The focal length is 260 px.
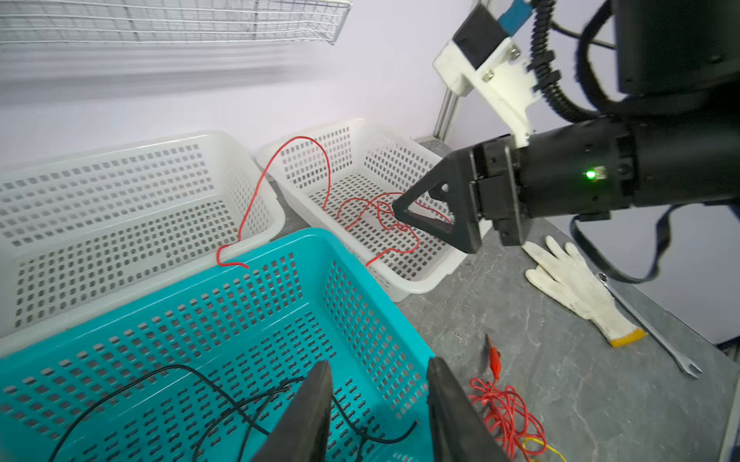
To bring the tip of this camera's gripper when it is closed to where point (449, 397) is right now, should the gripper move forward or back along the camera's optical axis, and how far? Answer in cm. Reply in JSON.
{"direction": "back", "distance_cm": 2.1}

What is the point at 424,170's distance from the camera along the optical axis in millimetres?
506

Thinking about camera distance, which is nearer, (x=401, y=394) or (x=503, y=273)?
(x=401, y=394)

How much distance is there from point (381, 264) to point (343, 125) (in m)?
0.33

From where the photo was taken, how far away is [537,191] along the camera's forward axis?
0.17 meters

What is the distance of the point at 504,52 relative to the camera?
17.3 centimetres

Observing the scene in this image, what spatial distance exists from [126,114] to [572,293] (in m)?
0.75

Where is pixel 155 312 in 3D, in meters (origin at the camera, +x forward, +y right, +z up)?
(0.246, -0.207, -0.076)

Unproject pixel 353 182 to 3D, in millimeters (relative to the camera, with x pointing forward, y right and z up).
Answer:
(564, -47, 91)

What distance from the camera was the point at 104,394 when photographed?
24.9 centimetres

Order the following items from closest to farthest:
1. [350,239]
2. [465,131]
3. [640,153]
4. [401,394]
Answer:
[640,153], [401,394], [350,239], [465,131]

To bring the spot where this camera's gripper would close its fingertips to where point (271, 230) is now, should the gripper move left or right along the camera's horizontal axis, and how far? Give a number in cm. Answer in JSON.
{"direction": "left", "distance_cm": 12.6}

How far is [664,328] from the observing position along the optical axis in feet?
1.42

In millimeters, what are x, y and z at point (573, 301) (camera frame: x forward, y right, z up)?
(431, 329, -115)

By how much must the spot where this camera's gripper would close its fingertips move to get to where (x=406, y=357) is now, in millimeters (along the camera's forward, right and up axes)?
(161, 32, -69)

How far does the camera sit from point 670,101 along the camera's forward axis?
0.13 meters

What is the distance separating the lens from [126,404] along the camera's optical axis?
263 mm

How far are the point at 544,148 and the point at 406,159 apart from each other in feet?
1.20

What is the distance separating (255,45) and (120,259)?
36.8 cm

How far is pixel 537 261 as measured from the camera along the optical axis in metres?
0.48

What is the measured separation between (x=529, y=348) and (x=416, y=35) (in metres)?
0.62

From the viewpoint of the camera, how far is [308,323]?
1.155 feet

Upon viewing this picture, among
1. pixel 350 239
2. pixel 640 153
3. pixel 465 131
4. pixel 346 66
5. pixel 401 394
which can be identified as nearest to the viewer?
pixel 640 153

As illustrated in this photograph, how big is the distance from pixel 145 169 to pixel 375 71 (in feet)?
1.53

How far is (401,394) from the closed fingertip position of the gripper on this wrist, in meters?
0.21

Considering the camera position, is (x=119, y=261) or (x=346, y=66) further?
(x=346, y=66)

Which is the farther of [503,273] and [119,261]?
[503,273]
